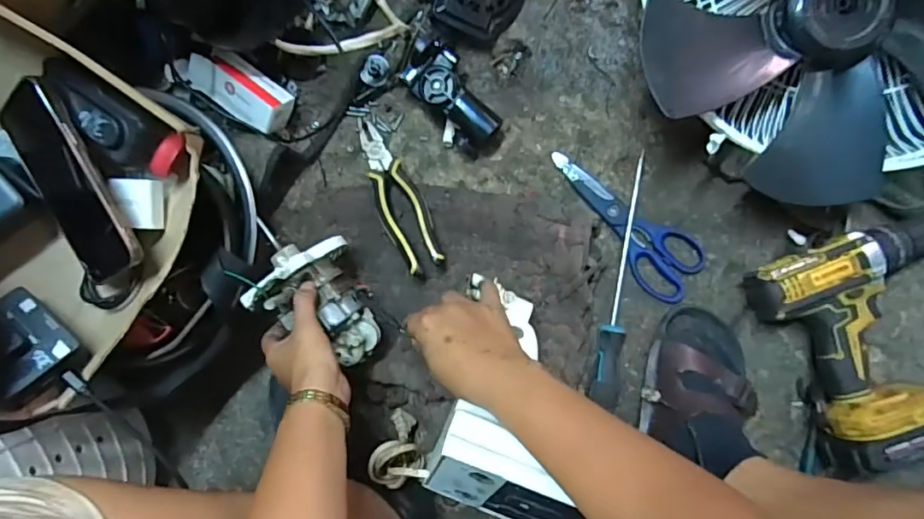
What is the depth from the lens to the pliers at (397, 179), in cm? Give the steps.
Edges: (358, 117), (441, 269)
Actual size parallel to the image plane ≈ 20.1 cm
Size in pixels = √((441 − 358)² + (269 − 117)²) = 173 px
Focal length ≈ 540 px
Depth = focal length × actual size / size in pixels = 540 × 20.1 / 173 = 62.7 cm
